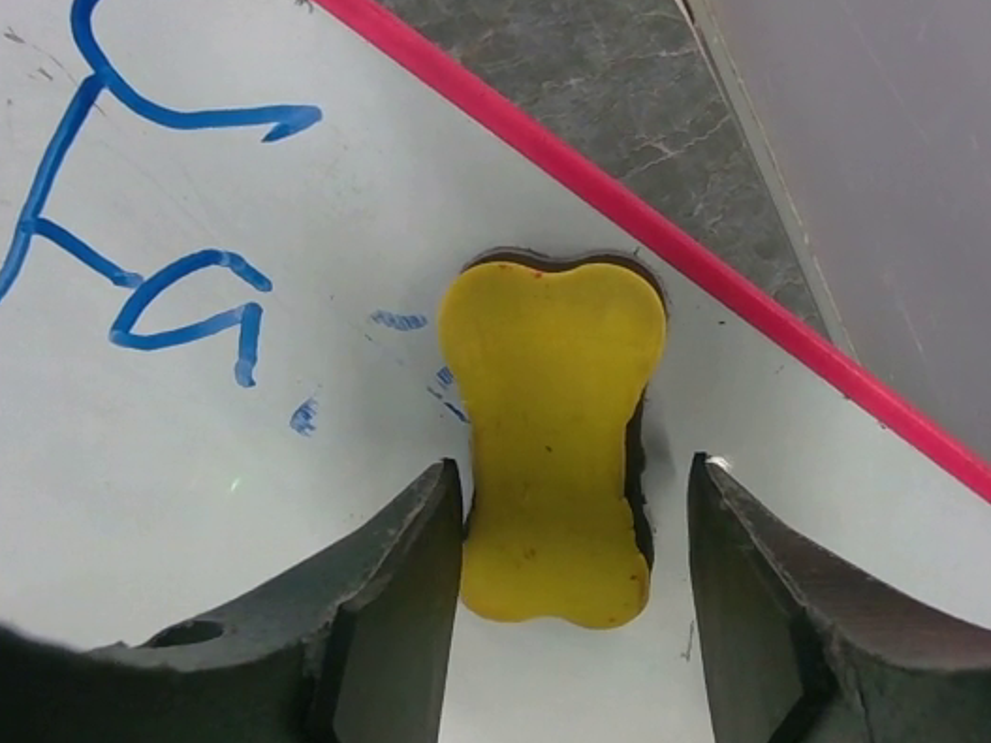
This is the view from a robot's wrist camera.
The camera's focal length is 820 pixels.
Input: The whiteboard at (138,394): left or right of the hand?
Output: left
Input: Compute the depth of the whiteboard in camera coordinates.
Output: 5.9 inches
Input: How much does the wrist need to advance for the fingertips to be even with the yellow eraser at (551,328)?
Output: 0.4 inches
